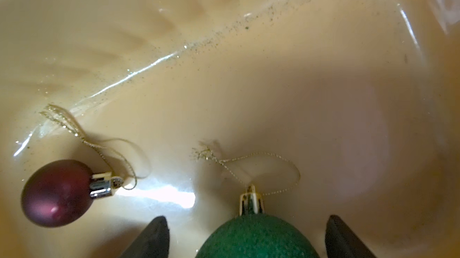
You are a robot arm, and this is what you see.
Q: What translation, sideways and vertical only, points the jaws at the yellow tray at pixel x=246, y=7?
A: left by 2 millimetres, up by 76 millimetres
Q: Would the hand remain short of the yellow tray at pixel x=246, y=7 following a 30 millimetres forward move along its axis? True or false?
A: true
